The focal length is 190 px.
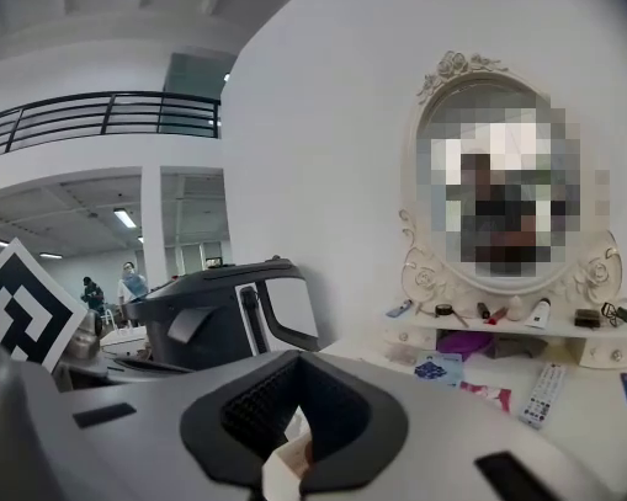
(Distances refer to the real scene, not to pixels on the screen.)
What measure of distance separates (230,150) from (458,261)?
2202mm

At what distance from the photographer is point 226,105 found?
196.9cm

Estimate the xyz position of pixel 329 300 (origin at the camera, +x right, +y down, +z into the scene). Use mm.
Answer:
(80, 246, 888)

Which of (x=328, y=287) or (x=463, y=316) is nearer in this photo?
(x=463, y=316)

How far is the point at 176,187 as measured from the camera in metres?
2.289

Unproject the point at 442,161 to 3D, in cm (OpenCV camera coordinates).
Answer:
(39.4, -27.2, 48.6)

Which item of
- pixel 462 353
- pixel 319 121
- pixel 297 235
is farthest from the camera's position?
pixel 297 235

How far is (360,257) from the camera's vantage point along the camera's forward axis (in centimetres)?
73.4

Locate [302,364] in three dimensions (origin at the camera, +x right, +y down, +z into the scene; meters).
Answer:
(-0.005, 0.064, 0.093)

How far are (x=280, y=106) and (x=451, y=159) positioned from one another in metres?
1.075

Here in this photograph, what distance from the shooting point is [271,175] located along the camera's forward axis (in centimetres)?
119.2

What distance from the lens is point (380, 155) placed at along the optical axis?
616 mm

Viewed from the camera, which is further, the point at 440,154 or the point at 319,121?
the point at 319,121

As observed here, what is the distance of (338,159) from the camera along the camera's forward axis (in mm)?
758

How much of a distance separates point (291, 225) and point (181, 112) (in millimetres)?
2688

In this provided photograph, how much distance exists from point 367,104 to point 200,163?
7.024ft

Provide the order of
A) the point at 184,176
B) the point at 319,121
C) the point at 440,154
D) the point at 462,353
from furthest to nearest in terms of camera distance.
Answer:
the point at 184,176 → the point at 319,121 → the point at 440,154 → the point at 462,353

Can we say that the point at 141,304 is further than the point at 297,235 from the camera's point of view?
No

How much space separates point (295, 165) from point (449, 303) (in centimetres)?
95.2

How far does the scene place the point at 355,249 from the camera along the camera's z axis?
0.746 metres

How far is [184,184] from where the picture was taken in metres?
2.269

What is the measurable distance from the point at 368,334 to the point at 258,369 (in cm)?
62.2

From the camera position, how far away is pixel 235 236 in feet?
6.148
